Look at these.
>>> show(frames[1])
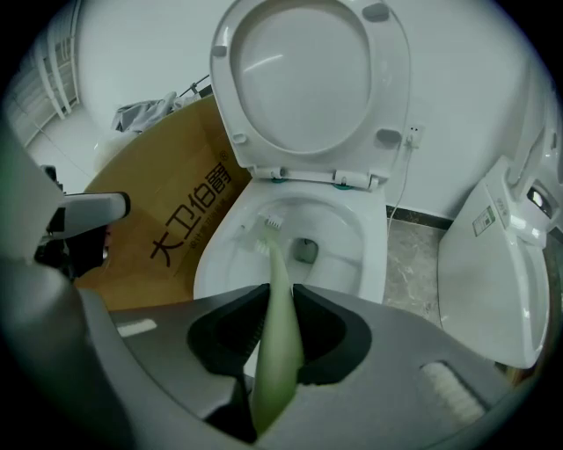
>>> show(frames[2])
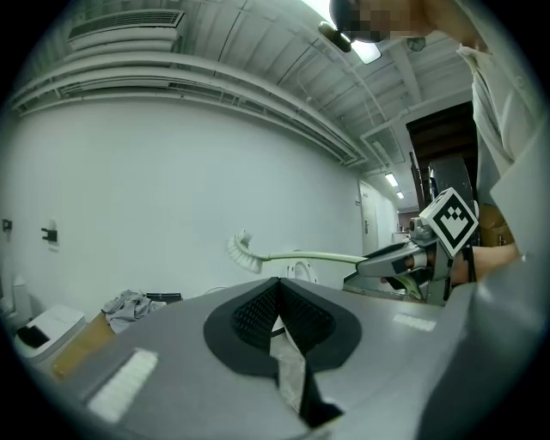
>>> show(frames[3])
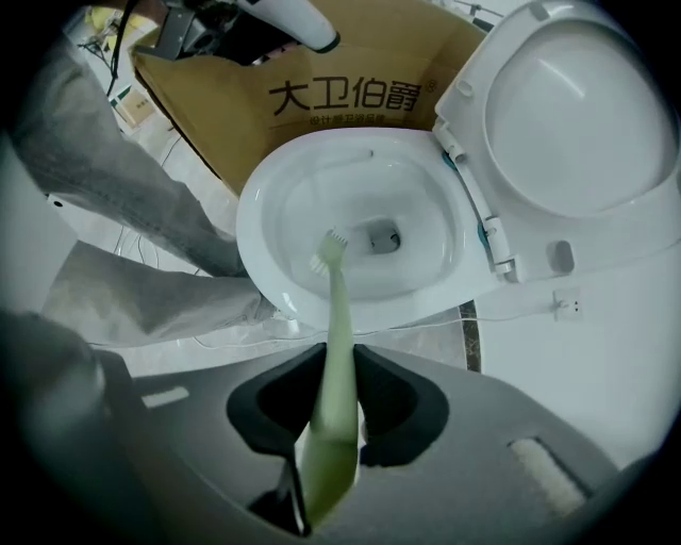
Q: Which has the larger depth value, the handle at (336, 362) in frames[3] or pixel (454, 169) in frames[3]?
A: Pixel (454, 169) in frames[3].
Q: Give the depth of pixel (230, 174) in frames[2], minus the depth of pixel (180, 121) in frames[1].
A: 0.893 m.
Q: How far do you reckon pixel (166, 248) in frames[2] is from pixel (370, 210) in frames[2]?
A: 4.087 m.
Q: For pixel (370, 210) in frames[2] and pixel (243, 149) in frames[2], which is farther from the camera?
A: Pixel (370, 210) in frames[2].
